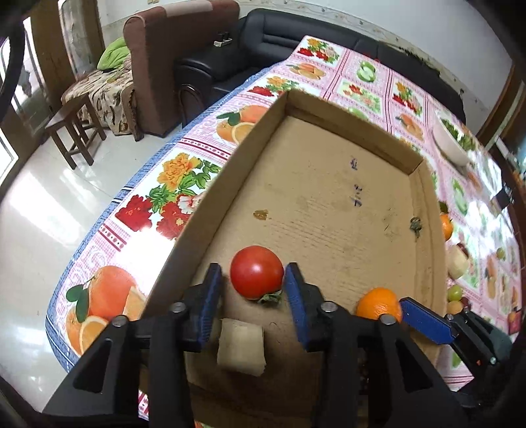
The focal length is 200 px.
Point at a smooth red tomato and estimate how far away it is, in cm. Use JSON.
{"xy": [256, 269], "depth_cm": 11.2}
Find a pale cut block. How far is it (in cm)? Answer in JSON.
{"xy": [242, 351], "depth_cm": 8.8}
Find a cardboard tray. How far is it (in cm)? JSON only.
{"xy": [337, 219], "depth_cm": 16.5}
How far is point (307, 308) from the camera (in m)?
0.08
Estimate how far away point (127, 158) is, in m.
1.19
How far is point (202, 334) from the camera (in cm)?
6.8
